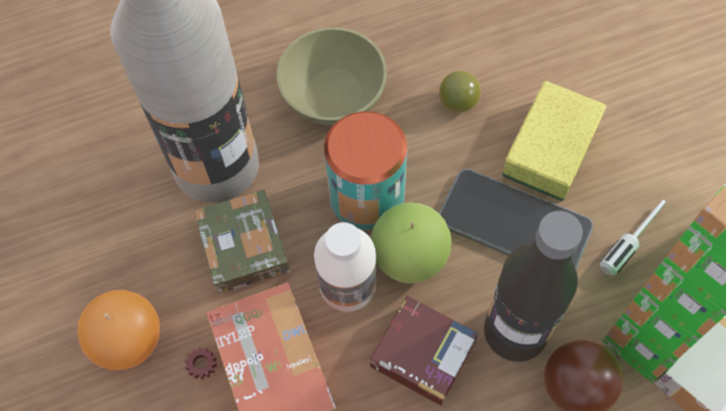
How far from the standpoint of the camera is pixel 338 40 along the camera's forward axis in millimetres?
944

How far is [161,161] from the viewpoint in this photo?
919 millimetres

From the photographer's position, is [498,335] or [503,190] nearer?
[498,335]

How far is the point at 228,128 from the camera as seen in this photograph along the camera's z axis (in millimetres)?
795

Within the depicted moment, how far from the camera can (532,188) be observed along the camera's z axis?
896 millimetres

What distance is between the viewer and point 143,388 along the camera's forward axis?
0.82 metres

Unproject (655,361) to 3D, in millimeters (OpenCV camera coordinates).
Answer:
(252, 134, 775)

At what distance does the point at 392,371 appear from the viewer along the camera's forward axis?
0.80m

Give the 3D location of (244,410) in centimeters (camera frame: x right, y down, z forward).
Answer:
(-9.8, 16.9, 74.4)

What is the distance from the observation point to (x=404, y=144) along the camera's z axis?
799mm

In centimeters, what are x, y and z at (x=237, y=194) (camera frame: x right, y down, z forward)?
(-12.5, -1.1, 89.9)

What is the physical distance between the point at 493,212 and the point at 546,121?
0.11 meters

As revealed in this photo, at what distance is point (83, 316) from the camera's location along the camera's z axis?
0.79 m

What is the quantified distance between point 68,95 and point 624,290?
602 mm

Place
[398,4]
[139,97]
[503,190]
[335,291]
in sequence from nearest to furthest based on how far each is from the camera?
[139,97], [335,291], [503,190], [398,4]

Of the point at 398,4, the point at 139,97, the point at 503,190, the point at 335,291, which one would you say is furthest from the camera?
the point at 398,4

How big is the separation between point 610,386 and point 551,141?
0.818ft

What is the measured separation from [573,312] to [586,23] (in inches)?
13.09

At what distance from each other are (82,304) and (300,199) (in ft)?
0.76

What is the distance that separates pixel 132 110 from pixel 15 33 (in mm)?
172

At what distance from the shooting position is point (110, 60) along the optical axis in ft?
3.19

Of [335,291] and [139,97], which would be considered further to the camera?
[335,291]
